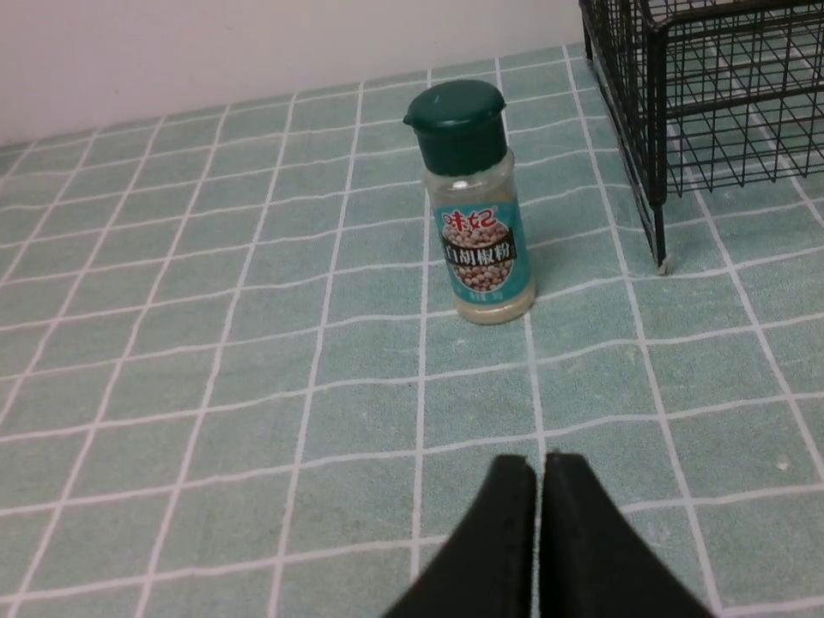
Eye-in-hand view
Can you estimate how long the jar is? (Unit: inches) Format: JSON
=> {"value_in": 4.1}
How wide must the gripper open to fit around the jar? (Unit: inches) Format: JSON
=> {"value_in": 1.3}
